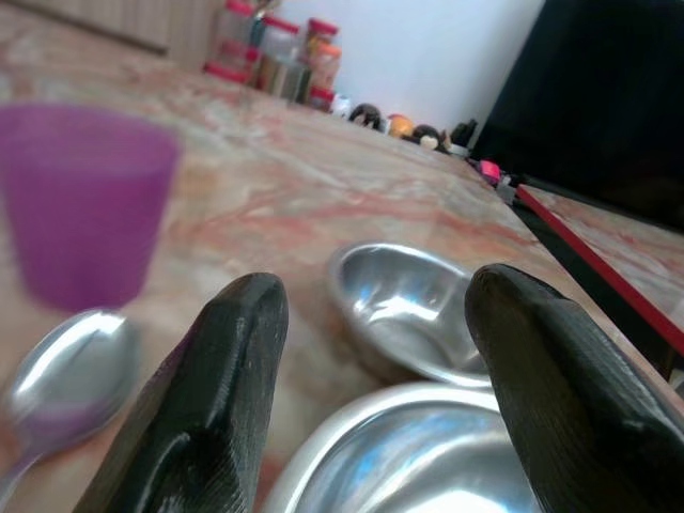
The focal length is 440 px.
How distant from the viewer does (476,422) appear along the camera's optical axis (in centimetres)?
17.0

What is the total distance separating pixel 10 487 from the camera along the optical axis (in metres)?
0.136

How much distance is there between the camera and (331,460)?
0.457 ft

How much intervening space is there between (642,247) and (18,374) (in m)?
0.853

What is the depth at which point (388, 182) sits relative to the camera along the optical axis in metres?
0.553

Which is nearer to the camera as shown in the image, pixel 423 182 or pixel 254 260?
pixel 254 260

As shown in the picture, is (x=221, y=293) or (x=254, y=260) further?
(x=254, y=260)

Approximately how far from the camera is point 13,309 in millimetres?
197

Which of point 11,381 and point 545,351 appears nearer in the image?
point 545,351

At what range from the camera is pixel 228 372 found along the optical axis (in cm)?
6.2

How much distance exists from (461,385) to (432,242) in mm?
256

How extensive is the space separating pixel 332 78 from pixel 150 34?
1.799 feet

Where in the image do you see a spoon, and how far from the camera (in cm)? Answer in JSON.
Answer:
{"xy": [67, 374], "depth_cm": 15.6}

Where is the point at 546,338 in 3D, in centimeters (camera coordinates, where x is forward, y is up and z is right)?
(6.9, -1.2, 3.2)

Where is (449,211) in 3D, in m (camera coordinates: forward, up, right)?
(0.539, 0.062, 0.128)

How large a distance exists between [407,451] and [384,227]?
0.927 ft

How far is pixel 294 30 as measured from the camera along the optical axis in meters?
1.226

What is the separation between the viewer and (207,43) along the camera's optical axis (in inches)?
41.36
